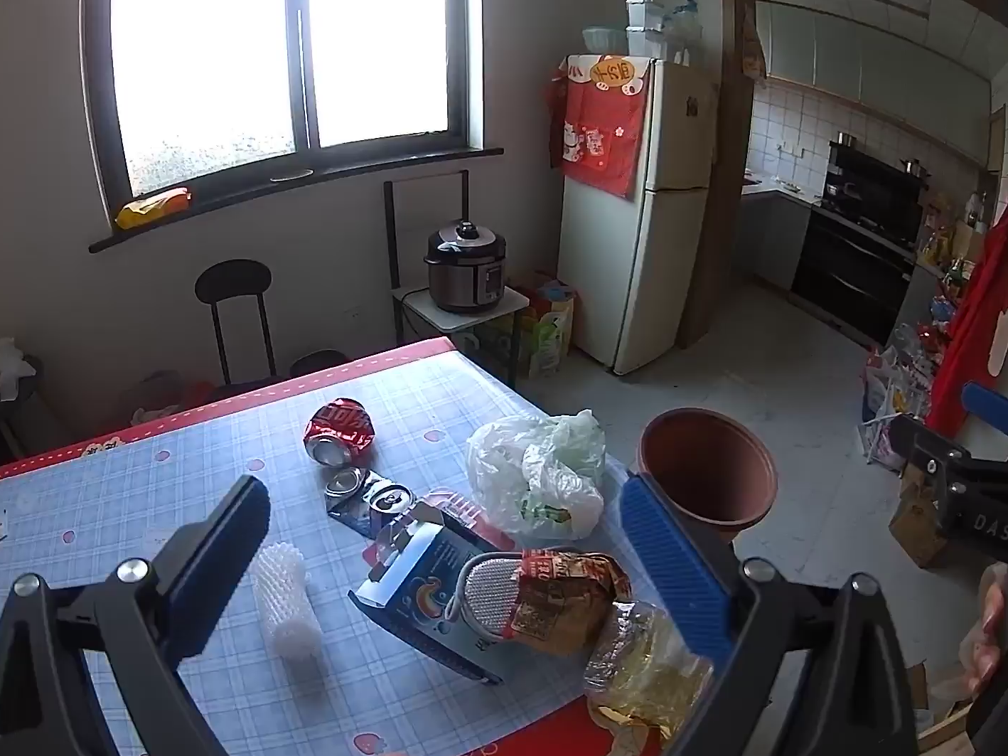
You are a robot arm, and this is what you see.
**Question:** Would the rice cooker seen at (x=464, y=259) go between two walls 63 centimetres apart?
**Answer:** yes

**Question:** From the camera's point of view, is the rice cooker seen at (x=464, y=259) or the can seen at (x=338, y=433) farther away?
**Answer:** the rice cooker

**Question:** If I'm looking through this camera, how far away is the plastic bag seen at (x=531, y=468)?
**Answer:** 47.9 centimetres

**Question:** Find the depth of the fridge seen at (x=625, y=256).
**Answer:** 161.8 centimetres

